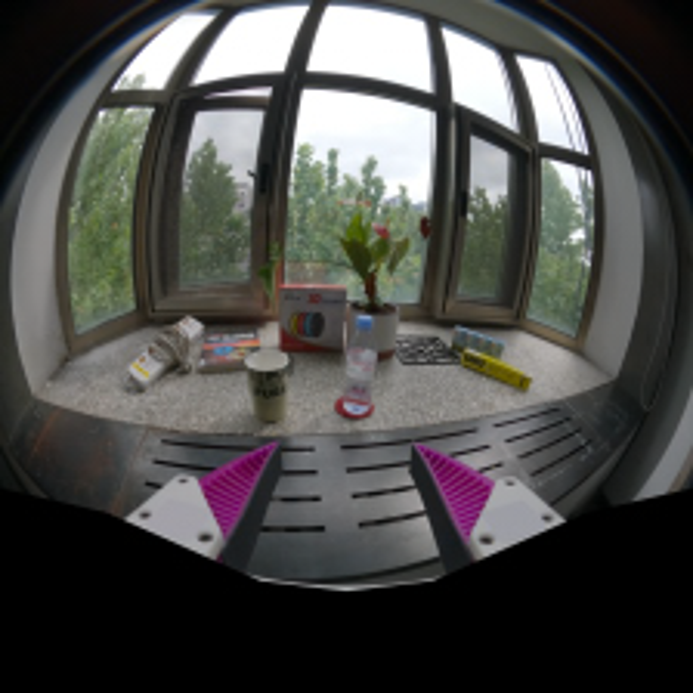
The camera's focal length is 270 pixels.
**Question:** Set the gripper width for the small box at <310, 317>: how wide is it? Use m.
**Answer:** Approximately 0.20 meters.

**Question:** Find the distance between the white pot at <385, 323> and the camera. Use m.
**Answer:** Approximately 0.81 meters.

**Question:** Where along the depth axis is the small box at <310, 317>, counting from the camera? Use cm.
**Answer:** Approximately 84 centimeters.

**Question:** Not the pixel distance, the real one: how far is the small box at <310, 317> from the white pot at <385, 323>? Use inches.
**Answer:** Approximately 9 inches.

